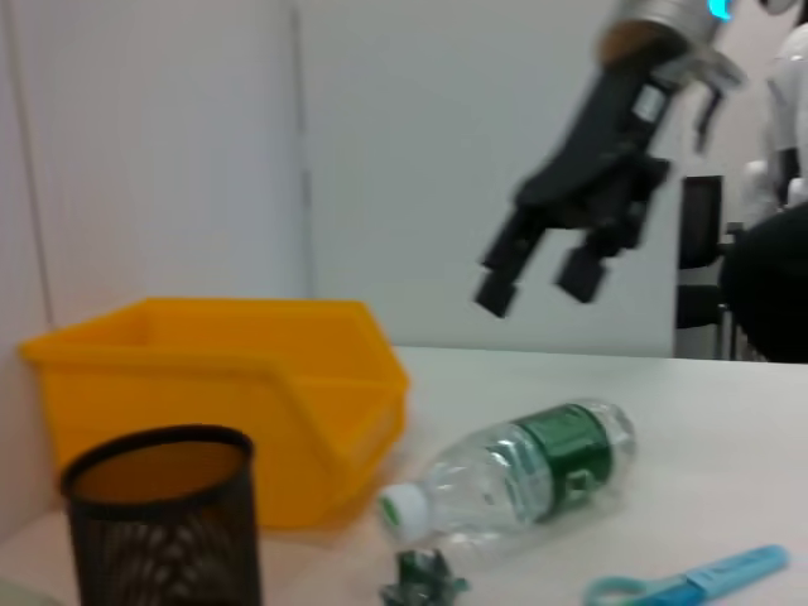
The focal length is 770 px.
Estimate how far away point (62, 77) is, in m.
0.52
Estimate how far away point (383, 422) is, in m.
0.51
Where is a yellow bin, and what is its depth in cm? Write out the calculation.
Location: (102, 381)
Opposite edges: (47, 411), (405, 415)
Span in pixels = √((405 − 47)² + (415 − 411)²) = 358 px
True span ≈ 23.7 cm
Depth = focal length × true span ÷ span in pixels = 770 × 23.7 ÷ 358 = 51.0 cm
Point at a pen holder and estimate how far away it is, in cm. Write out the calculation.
Location: (160, 510)
Opposite edges: (69, 524), (254, 513)
Span in pixels = √((254 − 69)² + (524 − 513)²) = 185 px
True span ≈ 7.4 cm
Depth = focal length × true span ÷ span in pixels = 770 × 7.4 ÷ 185 = 30.8 cm
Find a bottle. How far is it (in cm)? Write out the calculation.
Location: (532, 472)
Opposite edges: (492, 428), (525, 535)
Span in pixels = √((525 − 492)² + (535 − 428)²) = 112 px
True span ≈ 6.7 cm
Depth = focal length × true span ÷ span in pixels = 770 × 6.7 ÷ 112 = 46.1 cm
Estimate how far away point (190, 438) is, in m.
0.38
